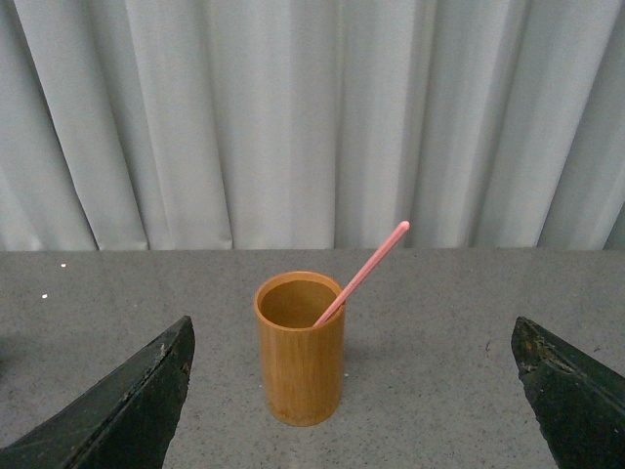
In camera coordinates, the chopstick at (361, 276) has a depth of 12.4 in.
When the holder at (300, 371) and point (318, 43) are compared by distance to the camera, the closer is the holder at (300, 371).
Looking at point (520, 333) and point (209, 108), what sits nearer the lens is point (520, 333).
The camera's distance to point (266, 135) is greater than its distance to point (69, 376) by 5.3 in.
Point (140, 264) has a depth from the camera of 24.3 in.
